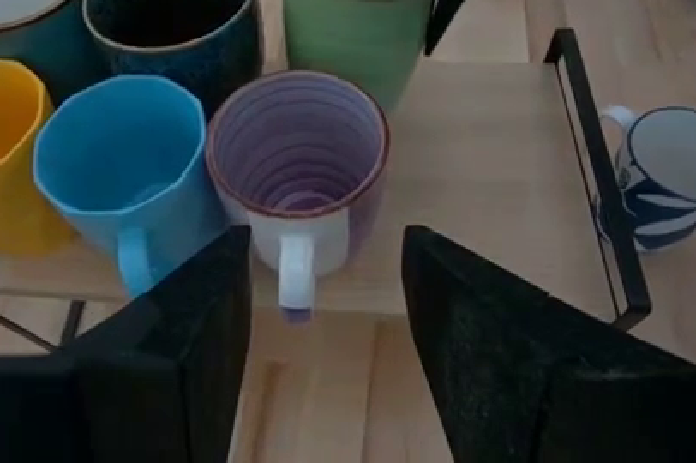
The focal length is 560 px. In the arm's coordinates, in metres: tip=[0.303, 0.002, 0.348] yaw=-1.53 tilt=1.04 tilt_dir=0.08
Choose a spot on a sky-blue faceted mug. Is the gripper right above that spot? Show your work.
Sky-blue faceted mug: at (120, 172)
Going straight down, the gripper lands: below the picture
Error right in the picture ≈ -0.119 m
Error up in the picture ≈ 0.148 m
Picture right, in the arm's axes = (cos(yaw), sin(yaw)) = (cos(-1.53), sin(-1.53)) = (0.041, -0.999)
Picture up, in the arm's axes = (-sin(yaw), cos(yaw)) = (0.999, 0.041)
Move = error right × picture right + error up × picture up = -0.119 × (0.041, -0.999) + 0.148 × (0.999, 0.041) = (0.143, 0.125) m
Target = tip + move = (0.303, 0.002) + (0.143, 0.125) = (0.446, 0.127) m
Distance to move = √(0.143² + 0.125²) = 0.190 m
Lined up (within 0.02 m)? 0.190 ≥ 0.02, so no
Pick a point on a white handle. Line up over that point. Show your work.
White handle: at (297, 271)
Going straight down, the gripper lands: below the picture
Error right in the picture ≈ -0.014 m
Error up in the picture ≈ 0.062 m
Picture right, in the arm's axes = (cos(yaw), sin(yaw)) = (cos(-1.53), sin(-1.53)) = (0.041, -0.999)
Picture up, in the arm's axes = (-sin(yaw), cos(yaw)) = (0.999, 0.041)
Move = error right × picture right + error up × picture up = -0.014 × (0.041, -0.999) + 0.062 × (0.999, 0.041) = (0.061, 0.017) m
Target = tip + move = (0.303, 0.002) + (0.061, 0.017) = (0.364, 0.019) m
Distance to move = √(0.061² + 0.017²) = 0.063 m
Lined up before the move (within 0.02 m)? 0.063 ≥ 0.02, so no
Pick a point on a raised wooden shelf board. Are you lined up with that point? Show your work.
Raised wooden shelf board: at (487, 139)
Going straight down, the gripper lands: below the picture
Error right in the picture ≈ 0.112 m
Error up in the picture ≈ 0.195 m
Picture right, in the arm's axes = (cos(yaw), sin(yaw)) = (cos(-1.53), sin(-1.53)) = (0.041, -0.999)
Picture up, in the arm's axes = (-sin(yaw), cos(yaw)) = (0.999, 0.041)
Move = error right × picture right + error up × picture up = 0.112 × (0.041, -0.999) + 0.195 × (0.999, 0.041) = (0.199, -0.104) m
Target = tip + move = (0.303, 0.002) + (0.199, -0.104) = (0.502, -0.102) m
Distance to move = √(0.199² + (-0.104)²) = 0.225 m
Lined up (within 0.02 m)? 0.225 ≥ 0.02, so no
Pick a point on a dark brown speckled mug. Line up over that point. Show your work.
Dark brown speckled mug: at (170, 9)
Going straight down, the gripper lands: below the picture
Error right in the picture ≈ -0.093 m
Error up in the picture ≈ 0.245 m
Picture right, in the arm's axes = (cos(yaw), sin(yaw)) = (cos(-1.53), sin(-1.53)) = (0.041, -0.999)
Picture up, in the arm's axes = (-sin(yaw), cos(yaw)) = (0.999, 0.041)
Move = error right × picture right + error up × picture up = -0.093 × (0.041, -0.999) + 0.245 × (0.999, 0.041) = (0.241, 0.103) m
Target = tip + move = (0.303, 0.002) + (0.241, 0.103) = (0.544, 0.105) m
Distance to move = √(0.241² + 0.103²) = 0.262 m
Lined up before the move (within 0.02 m)? 0.262 ≥ 0.02, so no
